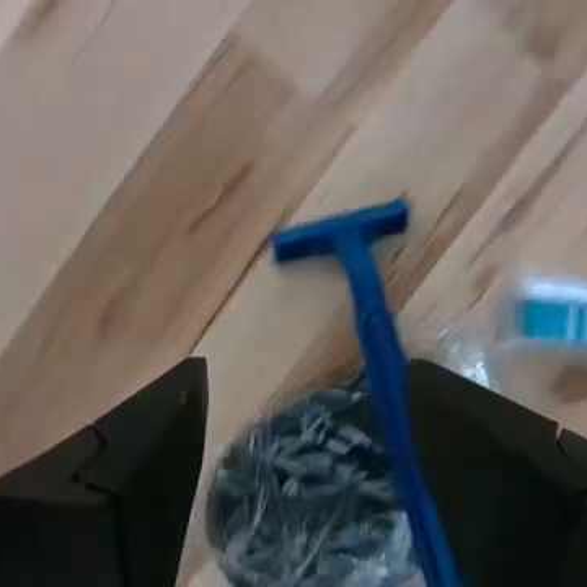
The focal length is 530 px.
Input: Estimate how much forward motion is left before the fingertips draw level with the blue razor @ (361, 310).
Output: 3.4 cm
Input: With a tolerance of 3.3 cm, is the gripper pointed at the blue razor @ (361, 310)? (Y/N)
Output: Y
